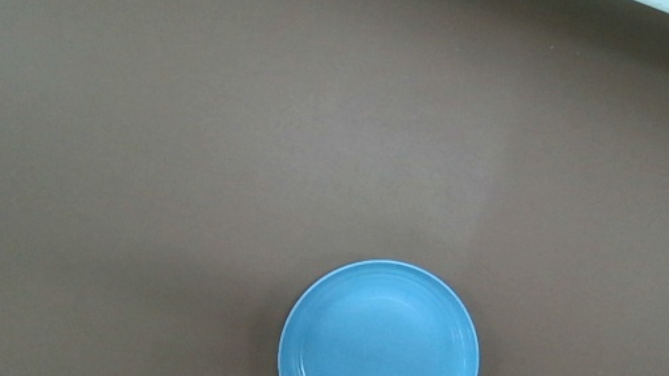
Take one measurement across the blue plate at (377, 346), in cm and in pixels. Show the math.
Actual size ≈ 19.7 cm
Edge pixels: (278, 359), (477, 359)
Size in pixels = 477 - 278 = 199 px
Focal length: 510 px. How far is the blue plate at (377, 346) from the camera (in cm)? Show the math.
Depth = focal length × actual size / size in pixels = 510 × 19.7 / 199 = 50.5 cm
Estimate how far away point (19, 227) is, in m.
0.502
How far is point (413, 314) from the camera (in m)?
0.522
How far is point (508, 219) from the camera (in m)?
0.533
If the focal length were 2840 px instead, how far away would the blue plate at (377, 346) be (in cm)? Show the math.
Depth = focal length × actual size / size in pixels = 2840 × 19.7 / 199 = 281.1 cm
